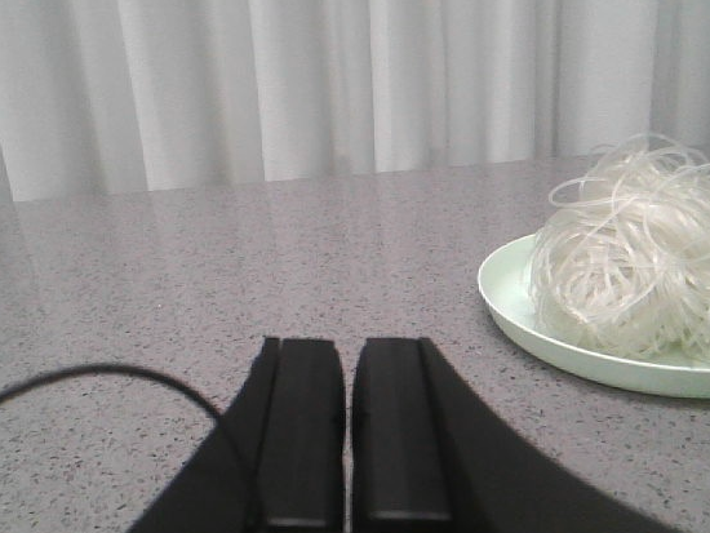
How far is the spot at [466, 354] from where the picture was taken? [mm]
324 mm
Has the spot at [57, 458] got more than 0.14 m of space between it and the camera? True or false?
true
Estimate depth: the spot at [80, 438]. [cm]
28.4 cm
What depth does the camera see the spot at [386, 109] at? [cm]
68.1 cm
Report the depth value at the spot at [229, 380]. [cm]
31.8 cm
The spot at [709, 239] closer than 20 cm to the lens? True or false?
false
